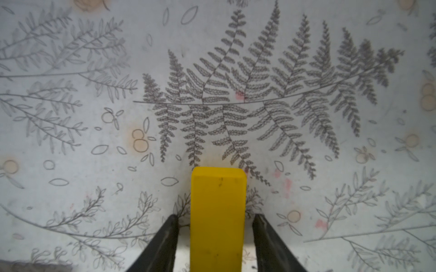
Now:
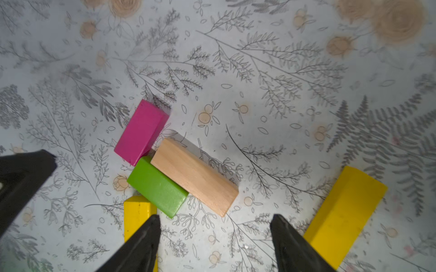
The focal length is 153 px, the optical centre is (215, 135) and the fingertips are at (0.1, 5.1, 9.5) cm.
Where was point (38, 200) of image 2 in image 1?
out of view
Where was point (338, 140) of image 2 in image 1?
[168, 136]
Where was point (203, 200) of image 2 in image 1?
out of view
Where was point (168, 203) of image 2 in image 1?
out of view
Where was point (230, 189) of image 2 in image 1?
out of view
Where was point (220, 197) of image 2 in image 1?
out of view
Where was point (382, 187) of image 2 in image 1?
[238, 181]
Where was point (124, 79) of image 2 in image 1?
out of view
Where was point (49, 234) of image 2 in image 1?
out of view
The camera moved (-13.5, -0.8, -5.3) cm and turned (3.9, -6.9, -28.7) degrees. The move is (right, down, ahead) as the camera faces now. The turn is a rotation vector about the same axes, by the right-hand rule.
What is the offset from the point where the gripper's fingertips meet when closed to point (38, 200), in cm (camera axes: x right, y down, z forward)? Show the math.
Match in image 1: out of view, so can't triangulate
Depth by eye ≈ 18.6 cm
Right of the camera ≈ -21.6 cm
Down from the camera ≈ 7.3 cm
From the fingertips = (right, down, depth) − fingertips = (-21.6, 7.3, 18.6) − (0.1, 5.1, 9.5) = (-21.7, 2.2, 9.1) cm
If I closed now, would that point be between the fingertips? no
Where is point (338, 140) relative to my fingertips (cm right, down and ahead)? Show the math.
Match in image 1: (168, 136)
Lens distortion: small
Corrected for the turn = (168, 136) rotated by (-3.9, 6.9, 28.7) degrees = (189, 128)
Shift in x = 189 − 338 = -149 px
Pixels from centre = 189 − 215 = -26 px
Depth = (focal length × move right − pixels from centre × move ahead) / shift = (153 × (-13.5) − (-26) × (-5.3)) / (-149) = (-2065.5 − 137.8) / (-149) = -2203.3 / (-149) = 14.8 cm
Right of the camera = (x − centre x) × depth / focal length = (338 − 215) × 14.8 / 153 = 11.9 cm
Down from the camera = (y − centre y) × depth / focal length = (140 − 135) × 14.8 / 153 = 0.5 cm
From the fingertips = (right, down, depth) − fingertips = (11.9, 0.5, 14.8) − (0.1, 5.1, 9.5) = (11.8, -4.6, 5.3) cm
If I closed now, would that point be between the fingertips? no
